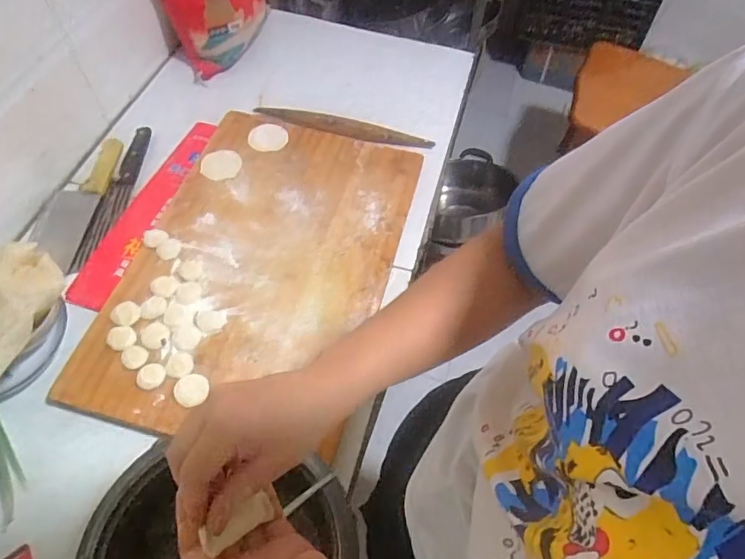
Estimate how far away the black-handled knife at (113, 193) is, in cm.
84.9
